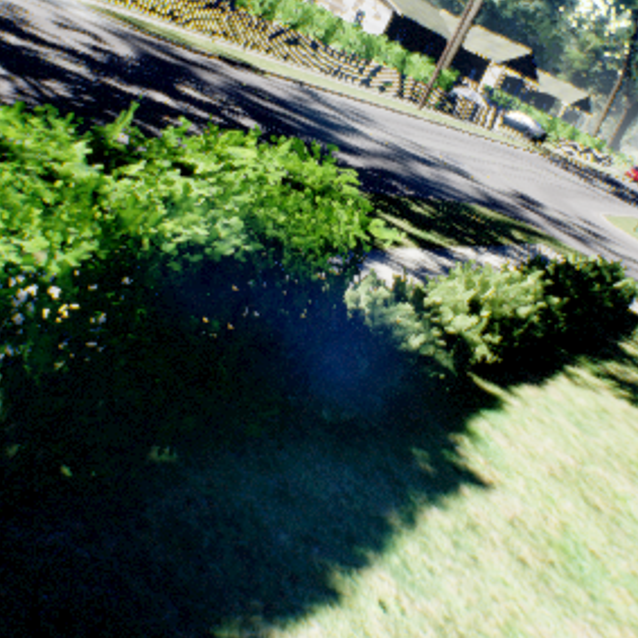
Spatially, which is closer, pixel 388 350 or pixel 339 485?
pixel 339 485

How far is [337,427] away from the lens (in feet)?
19.0

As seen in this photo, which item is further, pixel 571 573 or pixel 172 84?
pixel 172 84

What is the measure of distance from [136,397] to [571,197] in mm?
28871

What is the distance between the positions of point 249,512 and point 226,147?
87.9 inches

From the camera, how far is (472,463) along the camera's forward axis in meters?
6.23

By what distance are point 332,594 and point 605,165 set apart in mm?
76293

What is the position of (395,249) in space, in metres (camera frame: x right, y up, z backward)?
(1.14, 1.07, -10.52)

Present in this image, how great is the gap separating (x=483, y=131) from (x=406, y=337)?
3655 centimetres

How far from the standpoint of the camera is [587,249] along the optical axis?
18884mm

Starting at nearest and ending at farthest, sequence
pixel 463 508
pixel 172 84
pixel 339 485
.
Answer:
pixel 339 485
pixel 463 508
pixel 172 84

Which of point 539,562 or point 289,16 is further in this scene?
point 289,16

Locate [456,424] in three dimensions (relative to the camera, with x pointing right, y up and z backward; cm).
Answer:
(126, -91, -671)

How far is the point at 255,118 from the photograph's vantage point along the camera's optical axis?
49.5 ft

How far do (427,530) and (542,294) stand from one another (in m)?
5.14

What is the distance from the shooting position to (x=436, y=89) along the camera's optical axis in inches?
1493

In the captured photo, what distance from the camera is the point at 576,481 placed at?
22.2 feet

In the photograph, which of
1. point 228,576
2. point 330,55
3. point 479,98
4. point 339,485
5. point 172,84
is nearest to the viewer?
point 228,576

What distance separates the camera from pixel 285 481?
495 cm

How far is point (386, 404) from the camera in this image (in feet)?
20.3

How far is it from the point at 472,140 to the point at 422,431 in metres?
29.0

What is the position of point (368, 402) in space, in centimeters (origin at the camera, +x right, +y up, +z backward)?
(41, -63, -599)

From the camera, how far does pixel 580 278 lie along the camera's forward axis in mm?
10384
